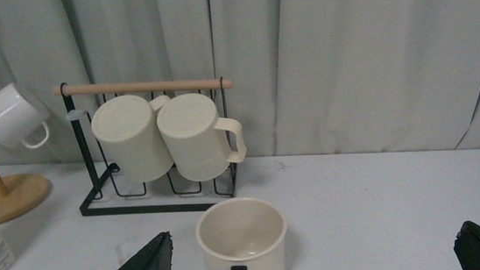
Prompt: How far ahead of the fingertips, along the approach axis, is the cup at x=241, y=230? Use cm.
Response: 24.7

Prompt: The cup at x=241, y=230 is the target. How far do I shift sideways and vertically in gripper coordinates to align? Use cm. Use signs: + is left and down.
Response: [4.6, 22.2]

